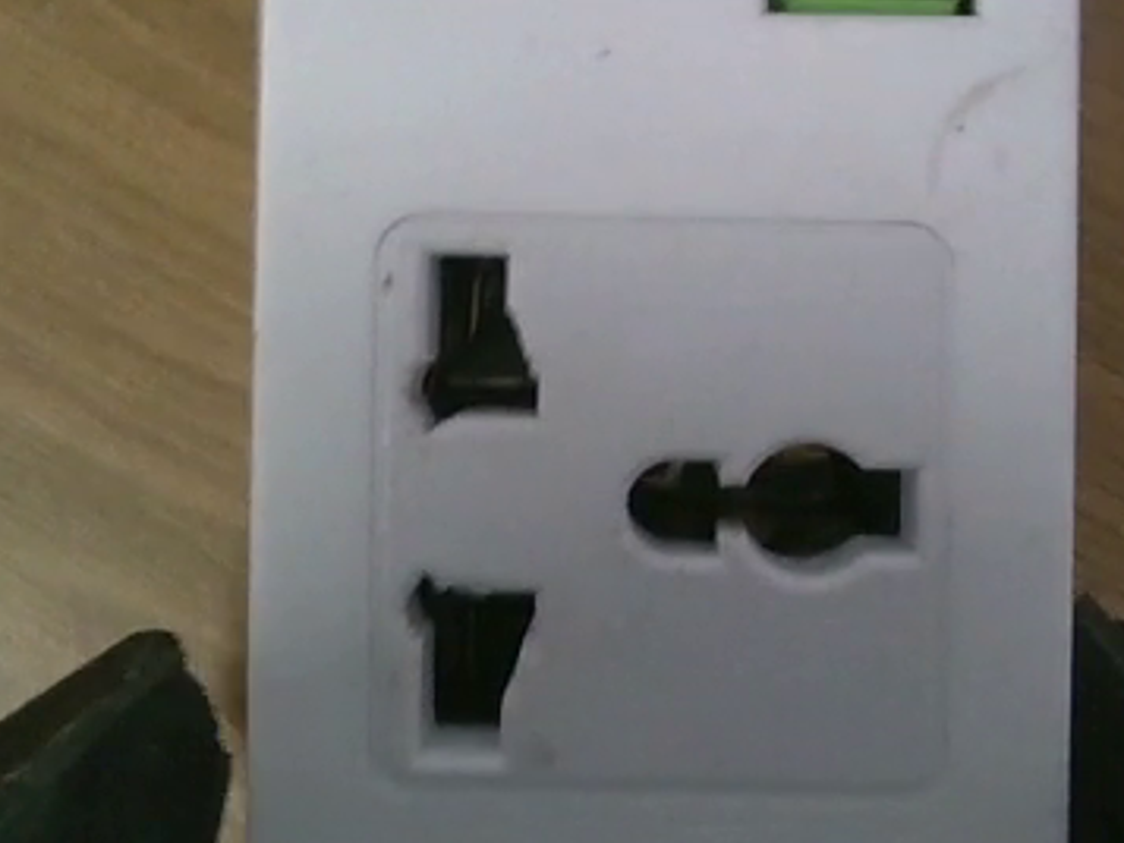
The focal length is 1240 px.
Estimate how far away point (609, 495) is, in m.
0.072
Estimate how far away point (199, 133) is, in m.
0.103
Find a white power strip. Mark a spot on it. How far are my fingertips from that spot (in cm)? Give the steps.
Where the fingertips would meet: pixel (634, 695), depth ~ 9.6 cm
White power strip: pixel (662, 407), depth ~ 7.2 cm
Forward = object depth - fingertip depth = 7.2 - 9.6 = -2.4 cm
Right of the fingertips ~ 0.2 cm
Down from the fingertips ~ -2.5 cm
Straight-line distance = sqrt(forward**2 + right**2 + down**2) = sqrt((-2.4)**2 + 0.2**2 + (-2.5)**2) = 3.5 cm
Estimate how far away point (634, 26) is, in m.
0.073
